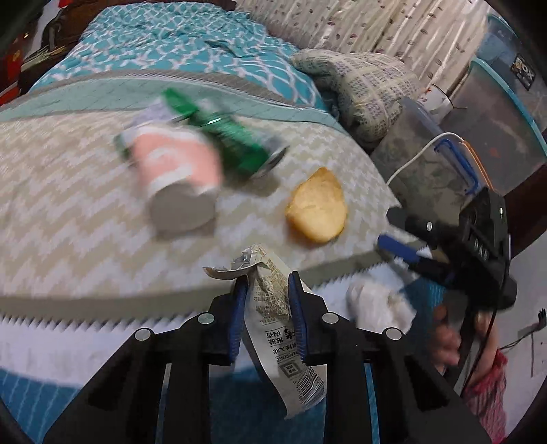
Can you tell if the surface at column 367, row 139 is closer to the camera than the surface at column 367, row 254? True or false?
false

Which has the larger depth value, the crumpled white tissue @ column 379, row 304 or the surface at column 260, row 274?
the crumpled white tissue @ column 379, row 304

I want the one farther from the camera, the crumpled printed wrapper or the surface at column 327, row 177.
the surface at column 327, row 177

